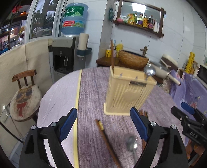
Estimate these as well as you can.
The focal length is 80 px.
### I'm trying to figure out if the table at (90, 90) or the brown chopstick at (112, 55) is closer to the camera. Which? Answer in a sentence.
Of the two, the table at (90, 90) and the brown chopstick at (112, 55), the one nearest the camera is the brown chopstick.

### I'm trying to figure out if the steel spoon at (149, 71) or the spot at pixel (55, 49) is closer to the camera. Which? Answer in a sentence.
Of the two, the steel spoon at (149, 71) and the spot at pixel (55, 49), the one nearest the camera is the steel spoon at (149, 71).

### I'm trying to figure out if the spot at pixel (149, 71) or the spot at pixel (97, 51) is closer to the camera. Which? Answer in a sentence.
Of the two, the spot at pixel (149, 71) and the spot at pixel (97, 51), the one nearest the camera is the spot at pixel (149, 71).

